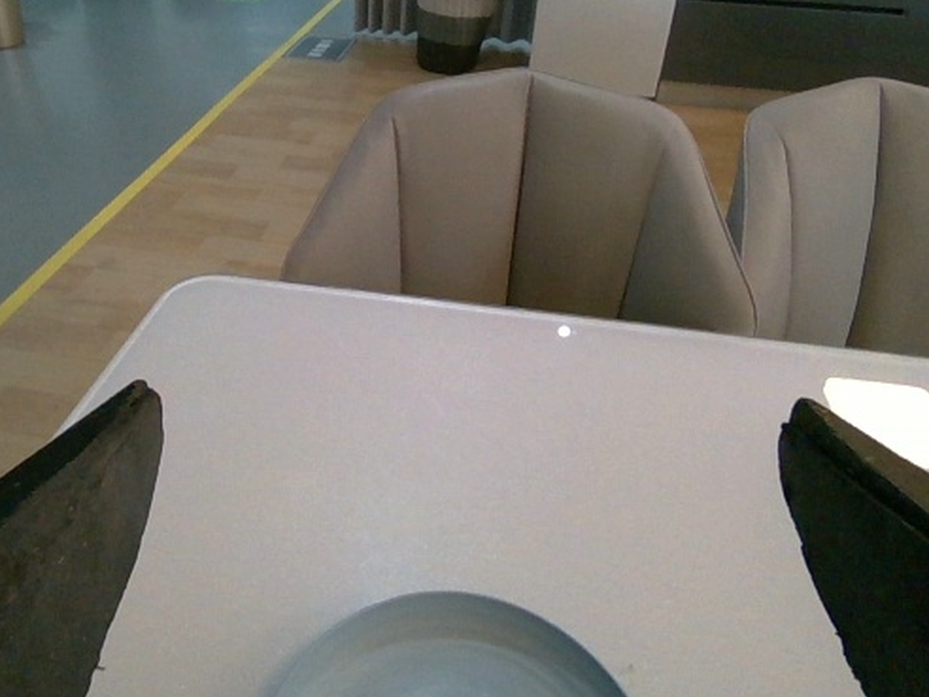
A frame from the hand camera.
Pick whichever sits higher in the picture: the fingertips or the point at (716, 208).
the point at (716, 208)
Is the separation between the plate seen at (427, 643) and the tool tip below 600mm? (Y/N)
Y
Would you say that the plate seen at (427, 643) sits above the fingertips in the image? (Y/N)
N
